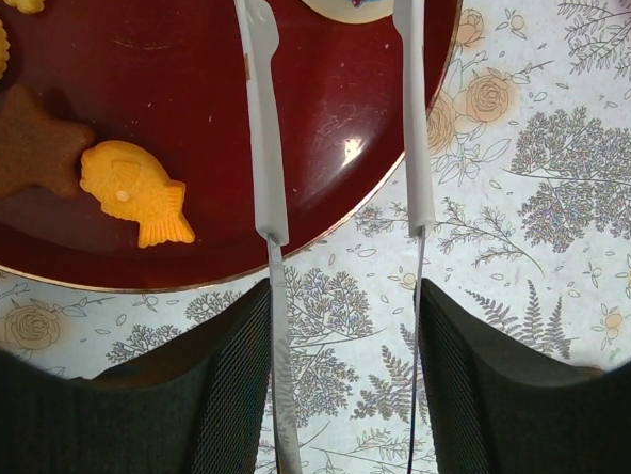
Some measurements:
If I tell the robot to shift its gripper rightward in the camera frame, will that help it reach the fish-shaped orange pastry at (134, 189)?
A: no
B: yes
A
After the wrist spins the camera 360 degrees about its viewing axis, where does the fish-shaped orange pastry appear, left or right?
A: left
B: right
A
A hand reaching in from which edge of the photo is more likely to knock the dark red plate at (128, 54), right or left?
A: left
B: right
A
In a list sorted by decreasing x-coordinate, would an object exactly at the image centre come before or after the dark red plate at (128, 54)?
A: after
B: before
B
